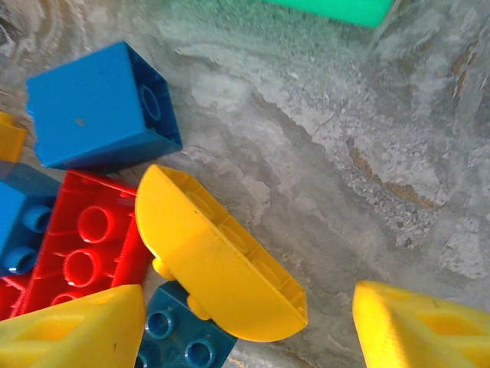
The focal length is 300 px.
Which direction should the small blue plastic brick near column 27, row 192 be nudged, left or right, to bring it sideways toward the blue plastic lego brick near column 101, row 110 in the picture? right
A person faces the camera. To push the small blue plastic brick near column 27, row 192 toward the blue plastic lego brick near column 101, row 110, which way should they slide it, their left or right? left
